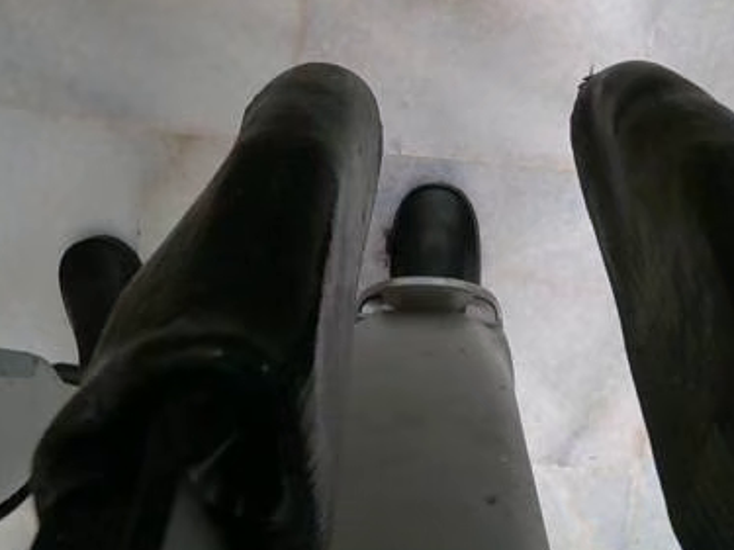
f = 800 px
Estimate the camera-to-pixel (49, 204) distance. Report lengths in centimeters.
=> 67 cm
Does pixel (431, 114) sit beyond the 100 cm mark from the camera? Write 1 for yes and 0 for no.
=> 0
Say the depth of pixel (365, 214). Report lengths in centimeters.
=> 9 cm
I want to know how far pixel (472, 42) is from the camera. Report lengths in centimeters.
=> 61 cm
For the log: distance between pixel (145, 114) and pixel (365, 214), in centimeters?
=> 59 cm
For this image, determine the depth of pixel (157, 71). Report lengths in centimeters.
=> 64 cm
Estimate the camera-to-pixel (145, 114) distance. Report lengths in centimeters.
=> 65 cm
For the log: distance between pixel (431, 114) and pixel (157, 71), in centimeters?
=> 22 cm
